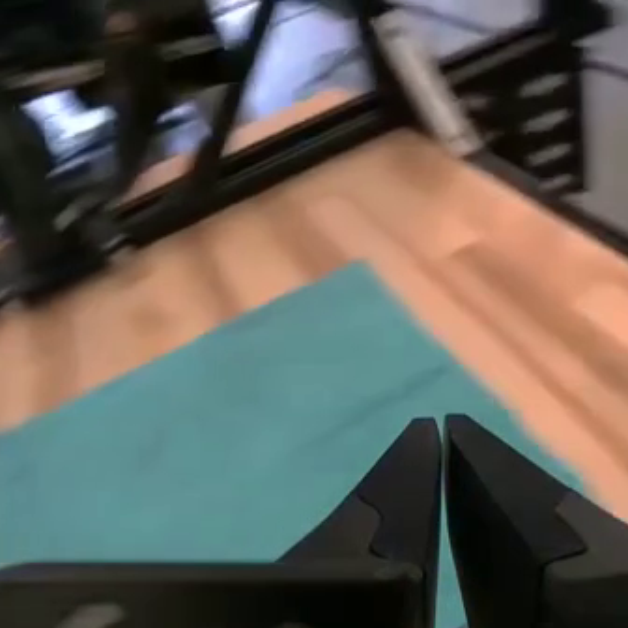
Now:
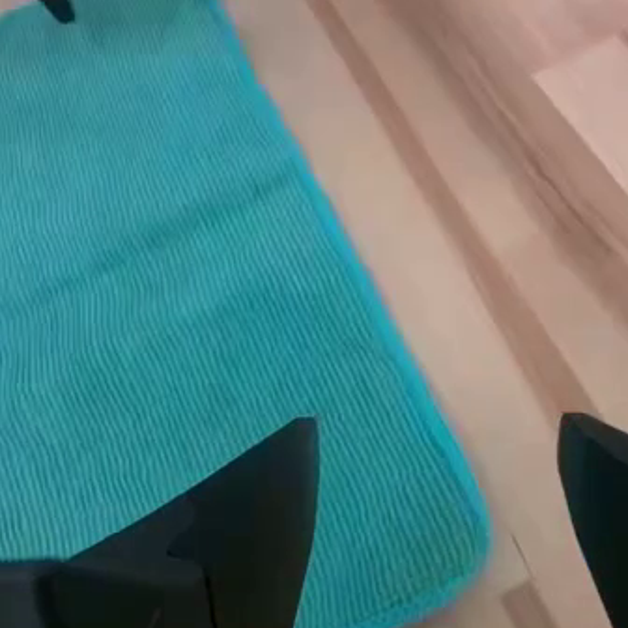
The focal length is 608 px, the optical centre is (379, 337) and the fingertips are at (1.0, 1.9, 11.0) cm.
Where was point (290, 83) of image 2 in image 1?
[434, 319]
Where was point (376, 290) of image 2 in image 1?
[514, 413]
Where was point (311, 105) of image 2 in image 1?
[449, 329]
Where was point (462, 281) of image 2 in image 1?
[557, 405]
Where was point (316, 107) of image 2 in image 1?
[452, 329]
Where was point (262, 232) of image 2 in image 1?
[444, 392]
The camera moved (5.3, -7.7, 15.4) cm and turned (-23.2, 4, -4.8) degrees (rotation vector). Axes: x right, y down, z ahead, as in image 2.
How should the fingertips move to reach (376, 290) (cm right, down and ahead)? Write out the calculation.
Same point in image 1: (514, 413)
Lens distortion: small
With the camera's turn undone = (514, 413) rotated by (23.2, -4, 4.8) degrees = (476, 172)
Parallax in y = 172 - 290 = -118 px
Pixels from centre = 172 - 337 = -165 px
Depth = (focal length × move down - pixels from centre × move ahead) / parallax = (608 × (-7.7) - (-165) × 15.4) / (-118) = (-4681.6 - (-2541)) / (-118) = -2140.6 / (-118) = 18.1 cm
Right of the camera = (x - centre x) × depth / focal length = (376 - 379) × 18.1 / 608 = -0.1 cm
Down from the camera = (y - centre y) × depth / focal length = (290 - 337) × 18.1 / 608 = -1.4 cm
From the fingertips = (right, down, depth) - fingertips = (-0.1, -1.4, 18.1) - (1.0, 1.9, 11.0) = (-1.1, -3.3, 7.1) cm
Would closing now pinch that exact spot? no
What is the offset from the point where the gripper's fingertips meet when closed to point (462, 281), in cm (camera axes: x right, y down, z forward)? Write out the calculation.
Same point in image 1: (557, 405)
Lens distortion: small
With the camera's turn undone = (557, 405) rotated by (23.2, -4, 4.8) degrees = (521, 168)
Parallax in y = 168 - 281 = -113 px
Pixels from centre = 168 - 337 = -169 px
Depth = (focal length × move down - pixels from centre × move ahead) / parallax = (608 × (-7.7) - (-169) × 15.4) / (-113) = (-4681.6 - (-2602.6)) / (-113) = -2079 / (-113) = 18.4 cm
Right of the camera = (x - centre x) × depth / focal length = (462 - 379) × 18.4 / 608 = 2.5 cm
Down from the camera = (y - centre y) × depth / focal length = (281 - 337) × 18.4 / 608 = -1.7 cm
From the fingertips = (right, down, depth) - fingertips = (2.5, -1.7, 18.4) - (1.0, 1.9, 11.0) = (1.5, -3.6, 7.4) cm
Would closing now pinch that exact spot? no
